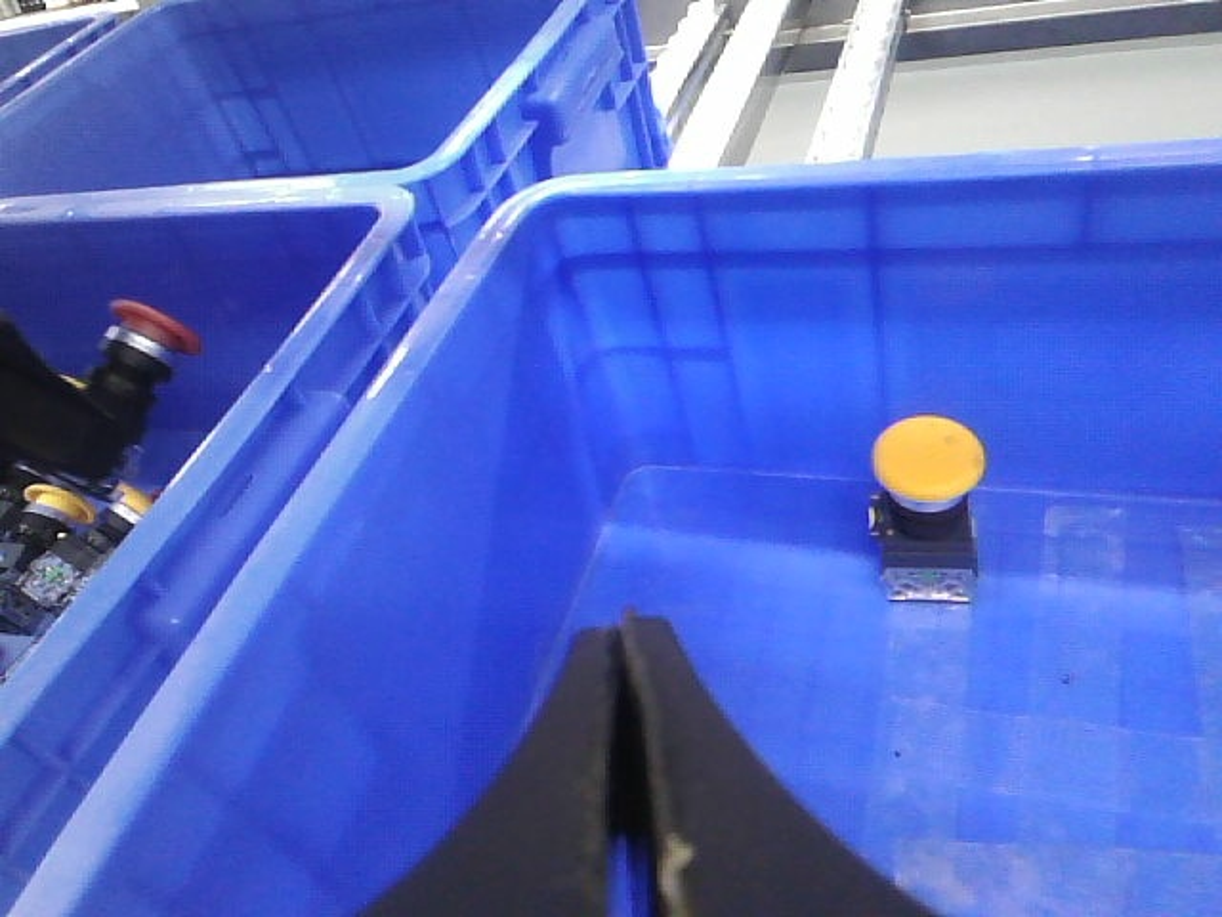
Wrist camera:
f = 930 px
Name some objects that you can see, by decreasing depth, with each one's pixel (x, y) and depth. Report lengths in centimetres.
blue plastic bin: [31, 50], 70.4 cm
blue plastic bin: [464, 106], 67.1 cm
blue plastic bin: [294, 300], 45.0 cm
blue plastic bin: [657, 394], 42.1 cm

